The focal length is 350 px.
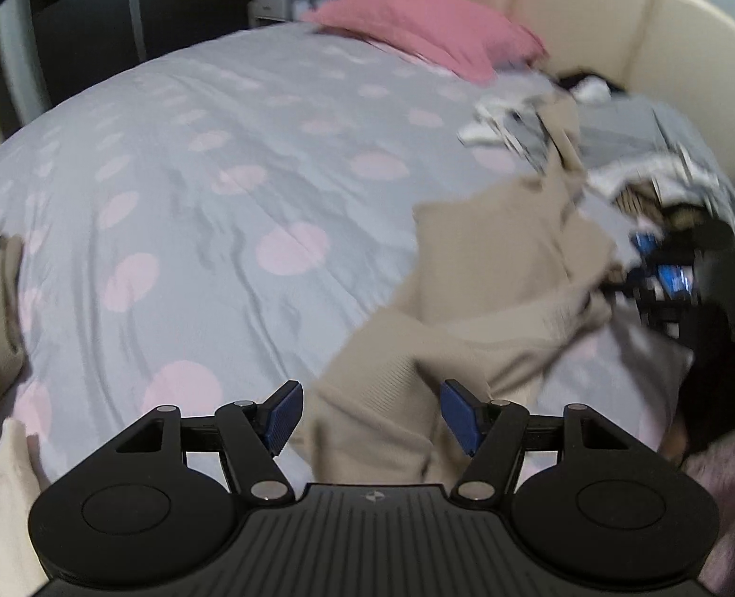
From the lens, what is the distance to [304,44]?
36.28 inches

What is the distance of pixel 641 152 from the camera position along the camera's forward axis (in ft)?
1.328

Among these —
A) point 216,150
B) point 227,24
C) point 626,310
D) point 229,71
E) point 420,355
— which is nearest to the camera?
point 420,355

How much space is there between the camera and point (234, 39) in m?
1.054

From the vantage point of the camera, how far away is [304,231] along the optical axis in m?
0.355

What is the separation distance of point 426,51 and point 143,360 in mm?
969

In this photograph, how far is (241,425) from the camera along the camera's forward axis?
85 millimetres

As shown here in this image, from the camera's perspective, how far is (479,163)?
466 millimetres

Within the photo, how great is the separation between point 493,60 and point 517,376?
0.954 meters

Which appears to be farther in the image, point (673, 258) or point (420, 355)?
point (673, 258)

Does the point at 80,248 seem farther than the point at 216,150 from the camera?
No

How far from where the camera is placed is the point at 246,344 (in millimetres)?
271

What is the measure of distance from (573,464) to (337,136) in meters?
0.523

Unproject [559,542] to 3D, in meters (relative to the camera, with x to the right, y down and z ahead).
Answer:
(0.031, 0.040, 0.041)

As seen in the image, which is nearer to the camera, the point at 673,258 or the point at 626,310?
the point at 673,258

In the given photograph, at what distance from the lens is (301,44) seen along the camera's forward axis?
92.7cm

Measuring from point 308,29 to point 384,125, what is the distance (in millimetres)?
1028

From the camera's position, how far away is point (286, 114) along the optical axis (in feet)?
1.774

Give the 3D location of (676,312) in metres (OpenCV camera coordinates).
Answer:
(0.249, 0.010, 0.202)

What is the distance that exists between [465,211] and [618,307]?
8.00 inches

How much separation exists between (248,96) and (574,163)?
615mm

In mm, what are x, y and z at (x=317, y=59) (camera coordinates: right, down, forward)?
(-137, -642, 784)

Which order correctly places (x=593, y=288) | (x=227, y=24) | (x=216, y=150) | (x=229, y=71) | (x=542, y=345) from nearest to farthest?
1. (x=542, y=345)
2. (x=593, y=288)
3. (x=216, y=150)
4. (x=229, y=71)
5. (x=227, y=24)
